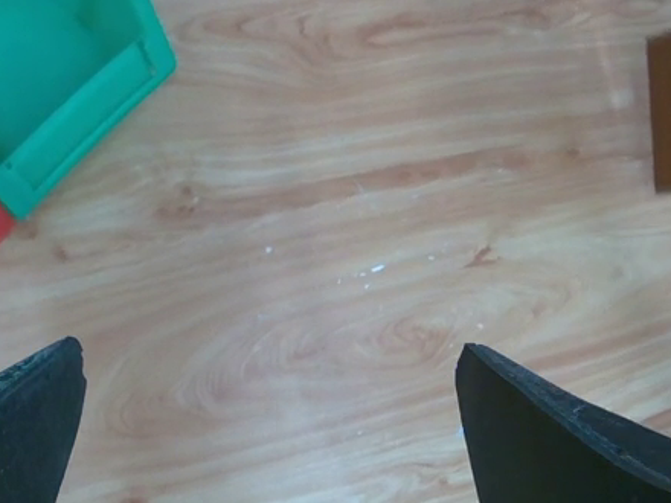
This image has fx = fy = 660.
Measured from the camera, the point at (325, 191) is 0.41 metres away.
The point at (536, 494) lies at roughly 0.11 metres from the camera.
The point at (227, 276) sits 0.38 metres from the camera.
